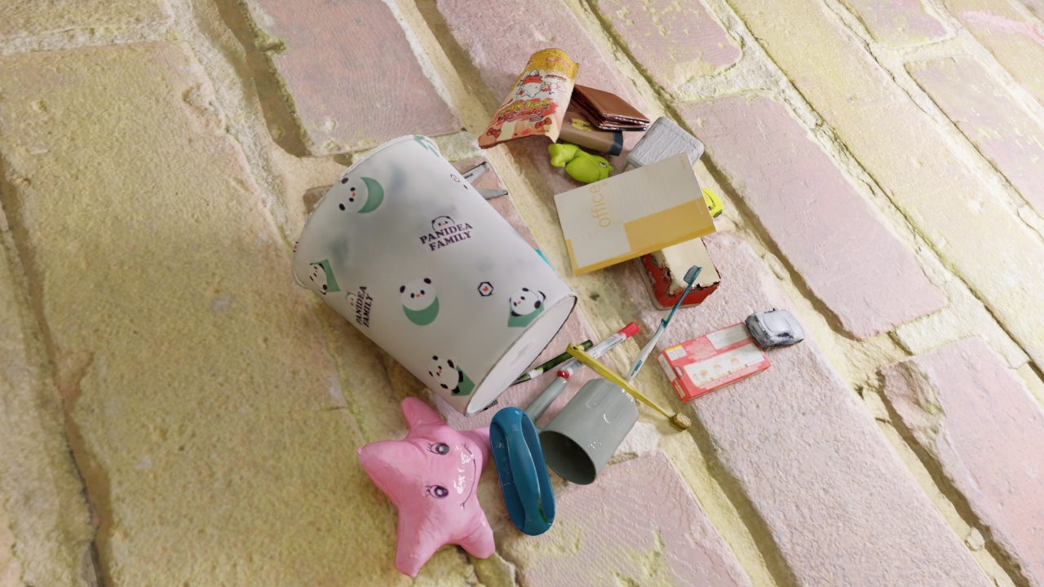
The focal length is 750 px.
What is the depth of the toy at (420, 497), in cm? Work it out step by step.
Endpoints: (414, 397), (414, 576)
Physical span ≈ 19.2 cm
Span in the image = 576 - 397 = 179 px
Depth = focal length · physical span / span in the image = 750 · 19.2 / 179 = 80.4 cm
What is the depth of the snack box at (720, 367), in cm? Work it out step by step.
Endpoints: (668, 379), (756, 344)
Physical span ≈ 13.1 cm
Span in the image = √((756 - 668)² + (379 - 344)²) = 95 px
Depth = focal length · physical span / span in the image = 750 · 13.1 / 95 = 103.4 cm
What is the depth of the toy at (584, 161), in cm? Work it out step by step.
Endpoints: (548, 148), (610, 175)
Physical span ≈ 10.6 cm
Span in the image = √((610 - 548)² + (175 - 148)²) = 68 px
Depth = focal length · physical span / span in the image = 750 · 10.6 / 68 = 116.9 cm
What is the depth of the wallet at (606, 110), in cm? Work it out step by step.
Endpoints: (572, 102), (650, 122)
Physical span ≈ 13.2 cm
Span in the image = √((650 - 572)² + (122 - 102)²) = 81 px
Depth = focal length · physical span / span in the image = 750 · 13.2 / 81 = 122.2 cm
